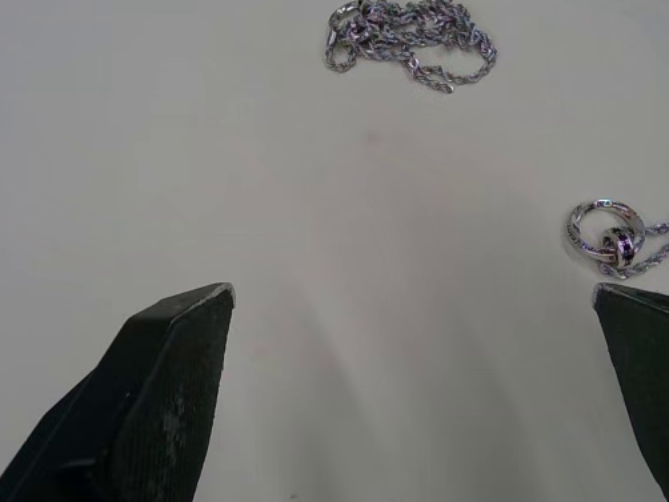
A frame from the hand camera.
- Roughly how far is the surface at (457, 212) from the surface at (181, 301) in the actual scene (centimetres)? Just the number.
= 8.9
- So which is further, the surface at (535, 449) or the surface at (303, 108)?
= surface at (303, 108)
- the surface at (181, 301) vs the surface at (457, 212), which is further away
= surface at (457, 212)
- the surface at (447, 116) further from lens than the surface at (309, 440)
True or false?
= true
- Depth of the surface at (316, 280) from the viewer (centimetres)? Just the number.
= 14.9
- Distance, the surface at (309, 440) to the surface at (316, 280) (centimetres)? Just the number.
= 4.3
